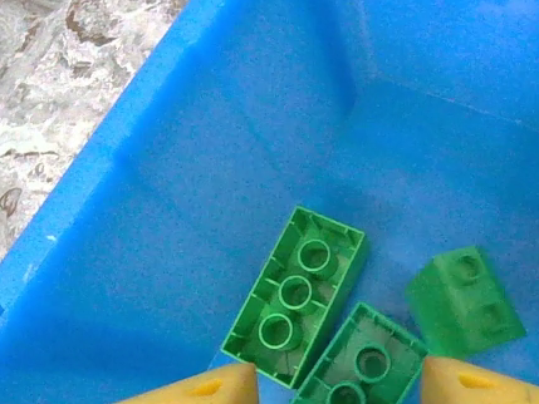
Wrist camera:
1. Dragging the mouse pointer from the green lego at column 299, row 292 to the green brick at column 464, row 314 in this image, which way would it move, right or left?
right
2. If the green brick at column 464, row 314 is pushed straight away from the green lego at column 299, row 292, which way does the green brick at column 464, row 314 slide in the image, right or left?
right
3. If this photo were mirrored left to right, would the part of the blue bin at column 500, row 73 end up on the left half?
yes
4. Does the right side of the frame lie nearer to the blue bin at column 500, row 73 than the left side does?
yes
